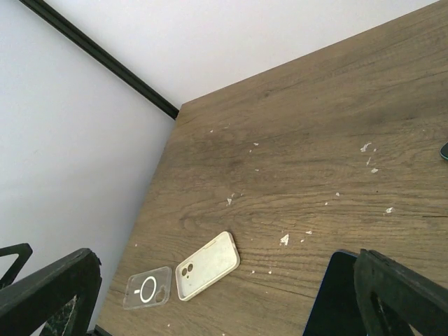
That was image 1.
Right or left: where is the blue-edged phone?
Right
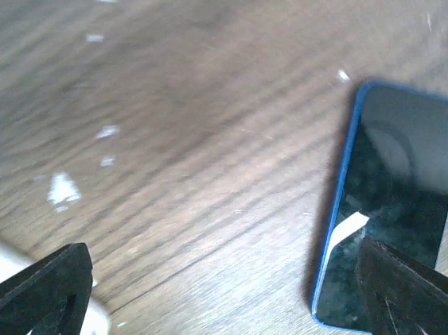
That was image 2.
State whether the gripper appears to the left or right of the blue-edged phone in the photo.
Left
